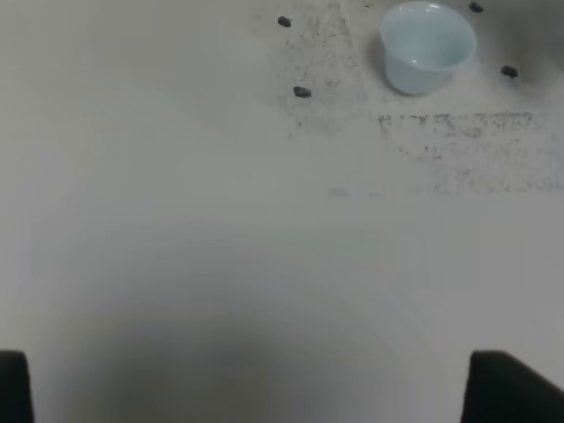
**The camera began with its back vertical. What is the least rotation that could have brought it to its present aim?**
56 deg.

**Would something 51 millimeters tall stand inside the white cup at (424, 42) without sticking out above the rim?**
No.

